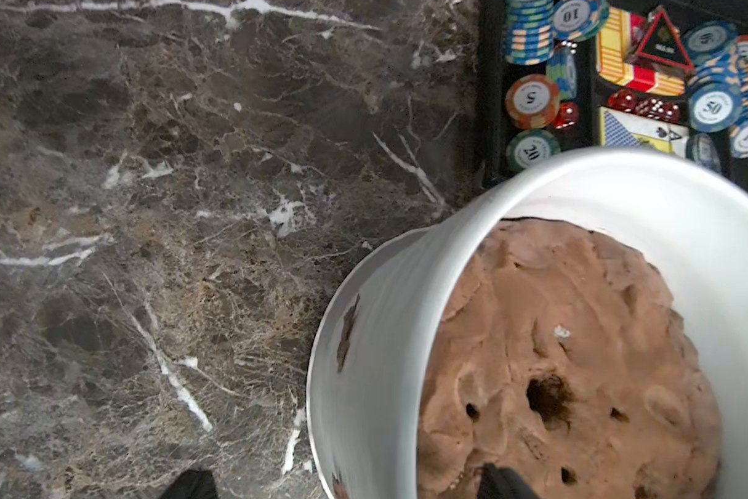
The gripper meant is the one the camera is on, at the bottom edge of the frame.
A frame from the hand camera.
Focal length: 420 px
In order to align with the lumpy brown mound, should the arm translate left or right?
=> Right.
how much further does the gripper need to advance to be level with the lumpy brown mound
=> 0.08 m.
